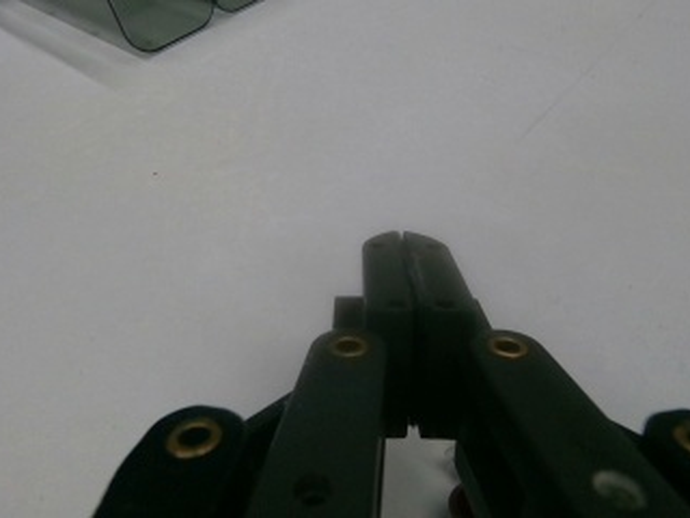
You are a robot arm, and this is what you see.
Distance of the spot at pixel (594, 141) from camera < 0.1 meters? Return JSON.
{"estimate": false}
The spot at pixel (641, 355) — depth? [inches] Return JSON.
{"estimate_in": 4.8}
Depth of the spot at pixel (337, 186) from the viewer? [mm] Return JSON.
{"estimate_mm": 179}
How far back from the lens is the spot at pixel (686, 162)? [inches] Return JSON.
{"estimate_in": 6.7}
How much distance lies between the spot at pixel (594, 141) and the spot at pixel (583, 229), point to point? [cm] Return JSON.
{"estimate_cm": 5.1}
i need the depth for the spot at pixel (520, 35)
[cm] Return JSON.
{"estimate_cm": 24.3}
